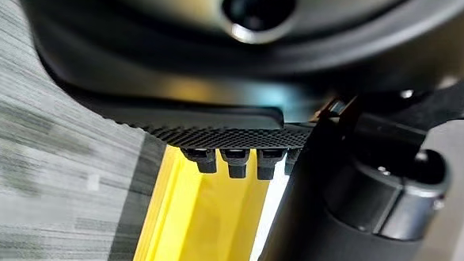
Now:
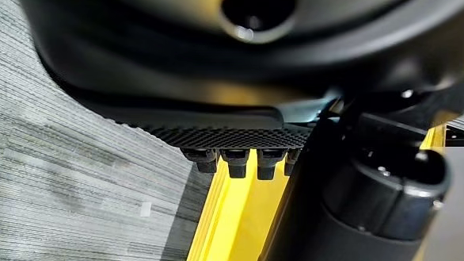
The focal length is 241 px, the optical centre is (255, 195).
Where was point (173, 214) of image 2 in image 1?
[125, 188]
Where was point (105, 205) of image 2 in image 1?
[45, 178]
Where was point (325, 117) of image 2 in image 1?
on the gripper
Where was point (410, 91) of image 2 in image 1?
on the gripper
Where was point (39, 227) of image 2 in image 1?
out of view
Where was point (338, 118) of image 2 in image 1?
on the gripper
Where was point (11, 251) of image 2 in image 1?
out of view
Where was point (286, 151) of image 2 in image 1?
on the gripper
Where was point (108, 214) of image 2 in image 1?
[49, 188]
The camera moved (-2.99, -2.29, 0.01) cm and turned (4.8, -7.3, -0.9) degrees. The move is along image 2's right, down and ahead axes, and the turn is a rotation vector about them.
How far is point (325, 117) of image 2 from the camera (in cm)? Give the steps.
In image 1: it moves with the camera, so can't triangulate
Estimated depth ≈ 6.5 cm
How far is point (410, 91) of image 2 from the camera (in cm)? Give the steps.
In image 1: it moves with the camera, so can't triangulate
Estimated depth ≈ 5.3 cm
